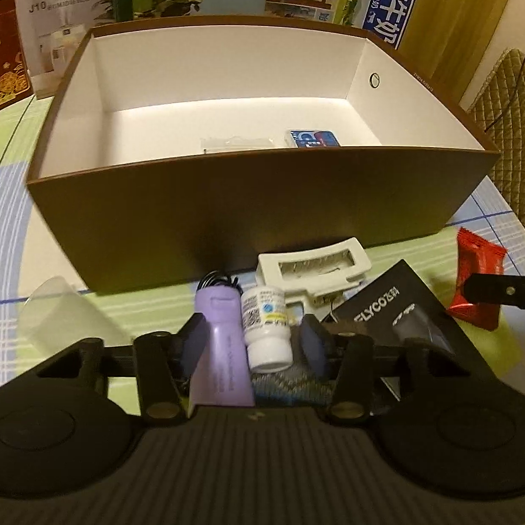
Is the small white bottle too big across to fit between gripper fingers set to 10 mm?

yes

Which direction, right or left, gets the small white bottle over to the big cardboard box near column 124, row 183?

left

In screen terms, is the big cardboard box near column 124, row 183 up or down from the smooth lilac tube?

up

